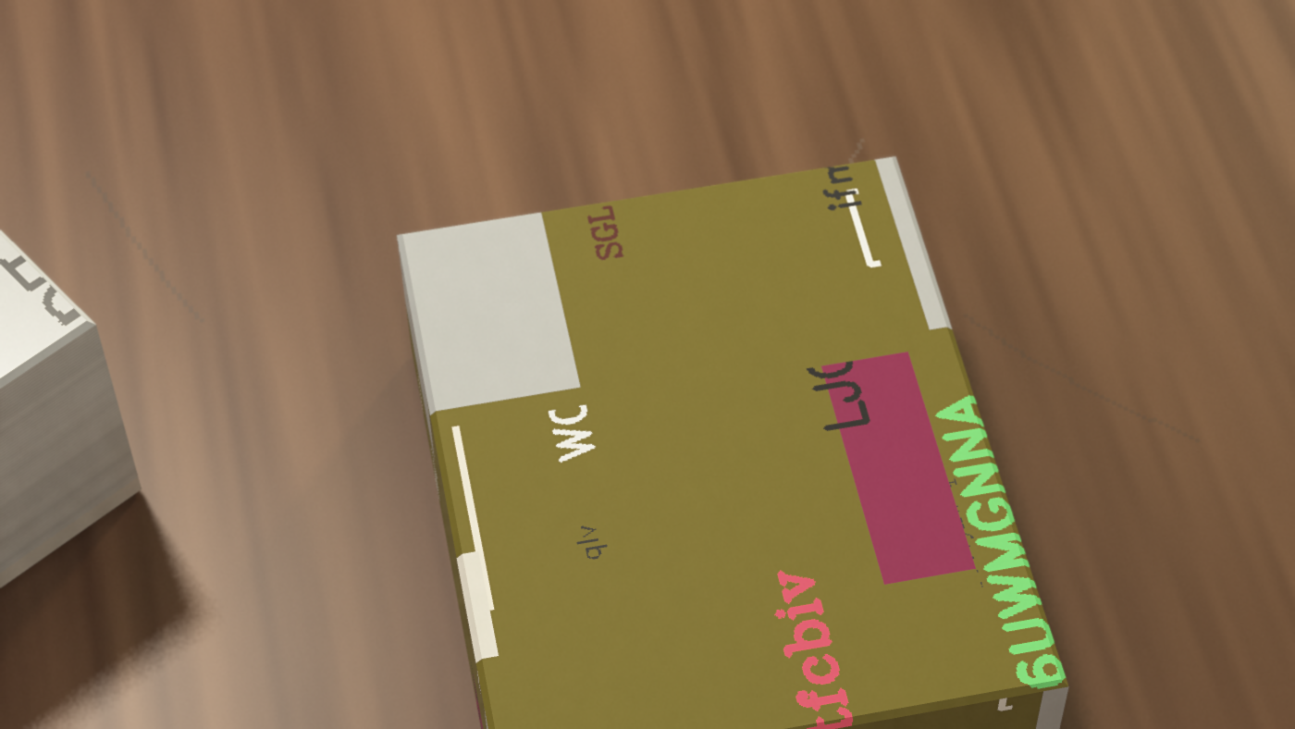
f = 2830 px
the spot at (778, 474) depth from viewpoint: 36.9 centimetres
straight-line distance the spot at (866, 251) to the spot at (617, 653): 7.2 centimetres
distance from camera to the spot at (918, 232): 39.3 centimetres
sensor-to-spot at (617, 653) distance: 35.3 centimetres
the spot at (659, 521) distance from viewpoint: 36.5 centimetres
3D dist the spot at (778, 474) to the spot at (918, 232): 4.6 centimetres
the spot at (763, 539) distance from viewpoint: 36.3 centimetres
